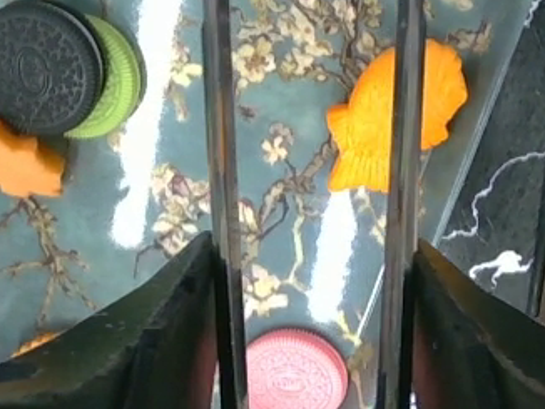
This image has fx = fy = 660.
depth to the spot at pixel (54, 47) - 219 millimeters
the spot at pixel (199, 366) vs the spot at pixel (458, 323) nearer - the spot at pixel (458, 323)
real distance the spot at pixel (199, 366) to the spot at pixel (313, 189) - 132 millimeters
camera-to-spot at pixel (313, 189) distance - 244 millimeters
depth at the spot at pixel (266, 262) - 259 millimeters
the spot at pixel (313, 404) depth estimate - 271 millimeters
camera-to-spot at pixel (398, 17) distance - 211 millimeters
